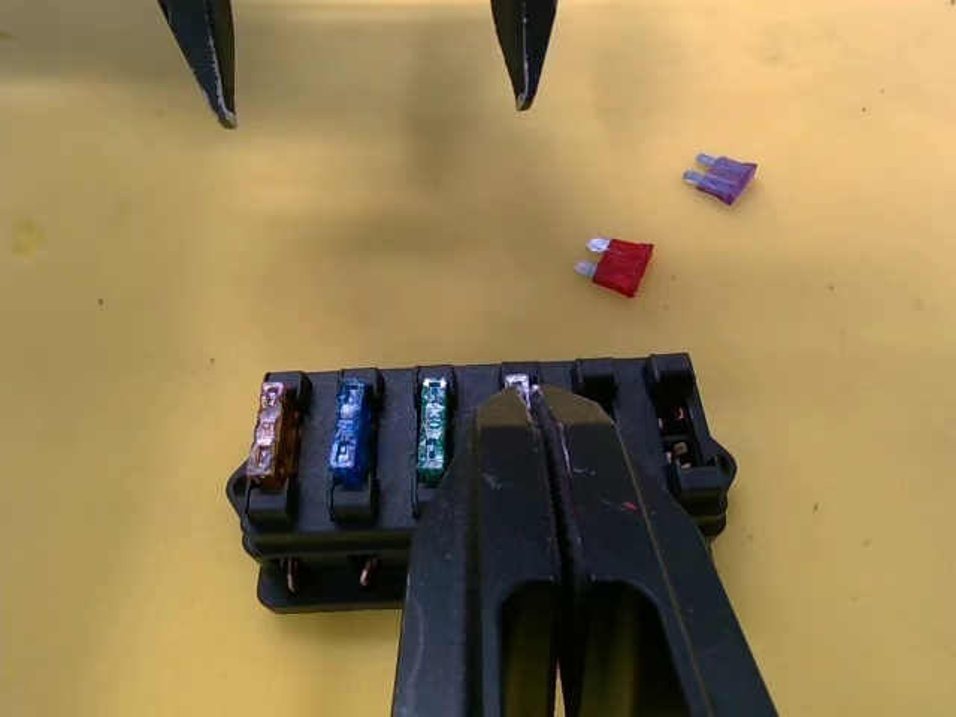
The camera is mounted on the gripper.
**If the green fuse at (435,424) were turned to face toward the purple fuse at (725,177), which way would it face in the image, left or right? Answer in JSON.**
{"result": "right"}

**Would it be wrong to say the purple fuse at (725,177) is in the left half of the picture? Answer in JSON.**
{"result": "yes"}

**A vertical line sweeps across the photo from right to left. Which does it reach last, the blue fuse at (351,432) or the red fuse at (619,266)? Answer in JSON.**
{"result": "the blue fuse"}

**Compared with the spot now at the image centre, does the orange fuse at (272,435) slip out of the picture later or earlier when the camera turns left? Answer in JSON.**
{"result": "later"}

**Would taping a card over the left half of the image leave the orange fuse at (272,435) mostly uncovered? Answer in JSON.**
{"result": "no"}

**Moving from the green fuse at (435,424) to the red fuse at (619,266), does the horizontal pixel coordinate increase? Answer in JSON.**
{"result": "yes"}

